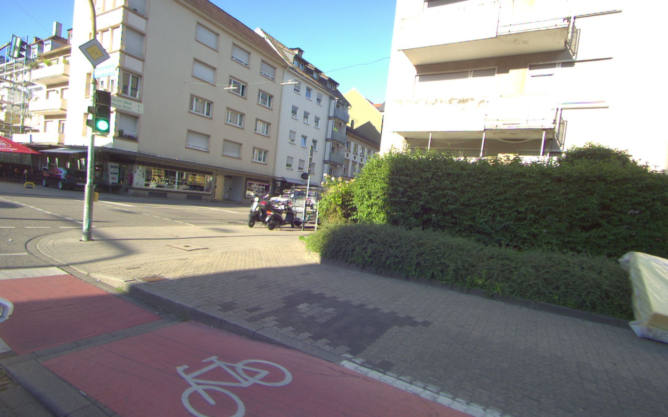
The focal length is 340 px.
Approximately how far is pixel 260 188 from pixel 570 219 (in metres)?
31.8

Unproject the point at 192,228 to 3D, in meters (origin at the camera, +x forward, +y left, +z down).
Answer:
(11.51, 4.80, 0.33)

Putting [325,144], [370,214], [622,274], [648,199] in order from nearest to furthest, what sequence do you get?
[622,274], [648,199], [370,214], [325,144]

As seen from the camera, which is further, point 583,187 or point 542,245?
point 542,245

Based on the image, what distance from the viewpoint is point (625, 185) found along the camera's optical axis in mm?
6902

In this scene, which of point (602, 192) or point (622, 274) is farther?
point (602, 192)

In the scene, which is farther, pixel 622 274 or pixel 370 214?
pixel 370 214

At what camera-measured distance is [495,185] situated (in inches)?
312

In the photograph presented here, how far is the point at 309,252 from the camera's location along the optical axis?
8.44 metres

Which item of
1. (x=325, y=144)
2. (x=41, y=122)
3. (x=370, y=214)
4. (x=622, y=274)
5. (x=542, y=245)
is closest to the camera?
(x=622, y=274)

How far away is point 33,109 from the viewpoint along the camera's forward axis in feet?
103

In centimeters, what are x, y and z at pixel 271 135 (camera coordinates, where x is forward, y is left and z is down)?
(3611, 670, -838)

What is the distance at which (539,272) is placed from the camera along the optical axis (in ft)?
18.9

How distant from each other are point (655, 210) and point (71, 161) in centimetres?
3838

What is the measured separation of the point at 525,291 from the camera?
5514mm

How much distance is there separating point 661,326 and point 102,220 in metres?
13.4

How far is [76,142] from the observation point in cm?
2573

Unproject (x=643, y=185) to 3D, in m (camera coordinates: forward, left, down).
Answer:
(6.49, -5.82, -0.58)

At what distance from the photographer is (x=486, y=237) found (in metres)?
7.86

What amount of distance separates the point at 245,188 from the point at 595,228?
29975mm

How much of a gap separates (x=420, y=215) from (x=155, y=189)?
23262 mm

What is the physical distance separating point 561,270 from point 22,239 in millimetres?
10168

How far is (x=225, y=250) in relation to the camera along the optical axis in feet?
26.4
